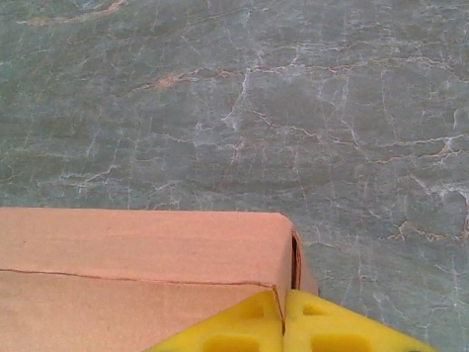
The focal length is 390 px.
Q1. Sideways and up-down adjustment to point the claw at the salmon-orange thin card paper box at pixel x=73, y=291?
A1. Left by 5cm; up by 0cm

